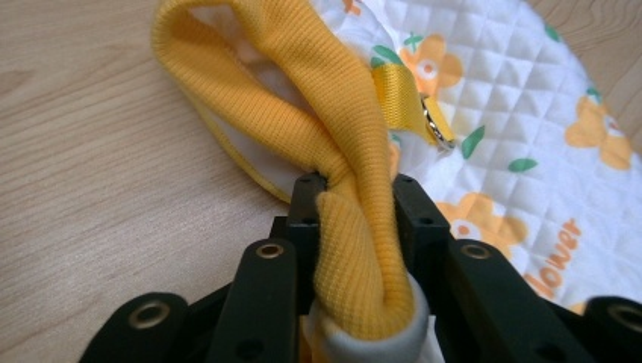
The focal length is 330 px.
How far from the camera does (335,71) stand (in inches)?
3.33

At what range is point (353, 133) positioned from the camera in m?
0.084

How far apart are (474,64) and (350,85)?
7.0cm

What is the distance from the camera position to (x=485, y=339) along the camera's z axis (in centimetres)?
5.3

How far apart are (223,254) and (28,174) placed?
72 millimetres

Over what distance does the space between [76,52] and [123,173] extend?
61 millimetres

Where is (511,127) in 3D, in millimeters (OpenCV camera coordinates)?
(68, -20, 118)

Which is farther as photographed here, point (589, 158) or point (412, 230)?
point (589, 158)

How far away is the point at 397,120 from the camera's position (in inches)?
3.65

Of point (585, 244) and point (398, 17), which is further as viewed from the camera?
point (398, 17)

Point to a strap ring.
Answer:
(435,126)

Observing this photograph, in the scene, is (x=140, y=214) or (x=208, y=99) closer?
(x=208, y=99)

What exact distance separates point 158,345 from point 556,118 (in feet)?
0.436

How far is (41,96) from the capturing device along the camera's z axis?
12.3cm

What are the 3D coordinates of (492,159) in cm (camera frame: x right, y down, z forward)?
(6.2, -0.8, 11.9)

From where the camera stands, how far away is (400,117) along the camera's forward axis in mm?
93

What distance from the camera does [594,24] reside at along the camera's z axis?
19.1 centimetres

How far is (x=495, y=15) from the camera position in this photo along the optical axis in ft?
0.404
